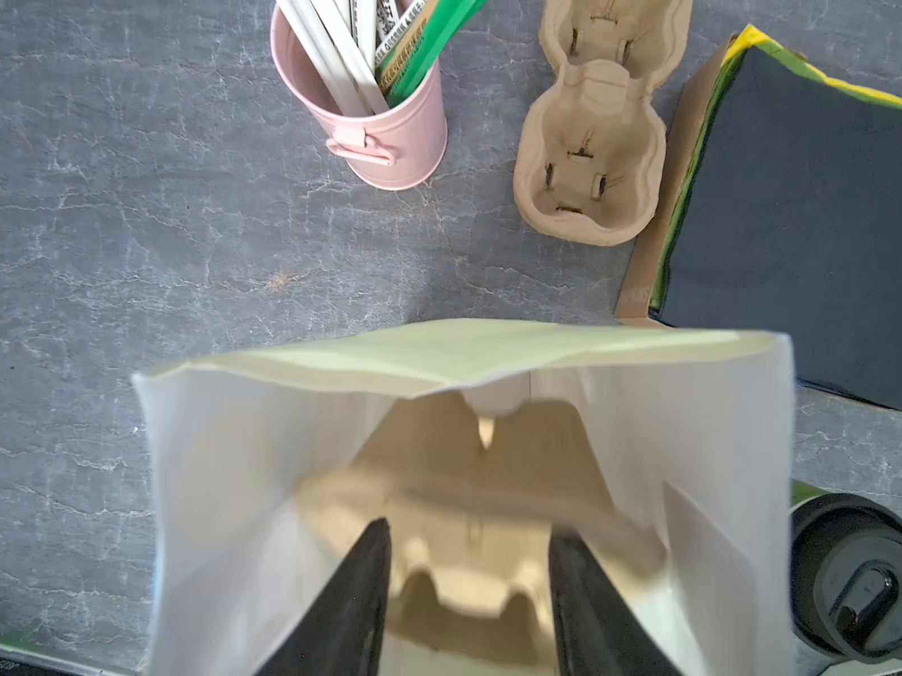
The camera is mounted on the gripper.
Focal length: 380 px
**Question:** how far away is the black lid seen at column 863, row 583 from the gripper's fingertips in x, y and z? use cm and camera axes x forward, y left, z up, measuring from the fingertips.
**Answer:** (12.2, -22.6, -8.8)

